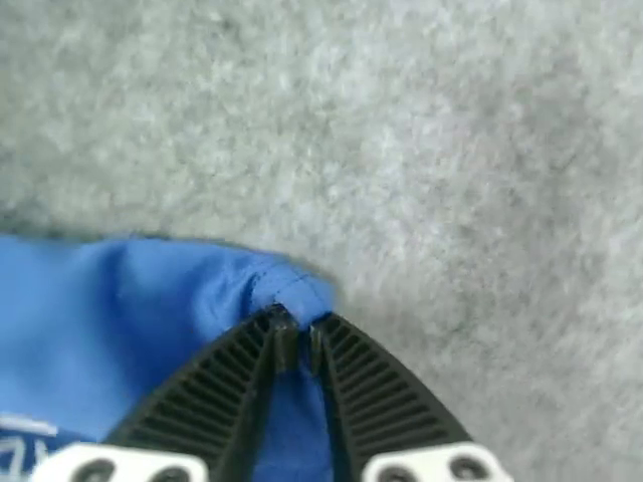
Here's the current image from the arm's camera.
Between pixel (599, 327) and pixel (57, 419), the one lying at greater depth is pixel (599, 327).
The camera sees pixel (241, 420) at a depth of 9 cm.
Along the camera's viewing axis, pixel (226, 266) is 11 cm out.
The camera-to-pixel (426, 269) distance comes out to 13 cm.
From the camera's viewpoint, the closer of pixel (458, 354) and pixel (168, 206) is pixel (168, 206).
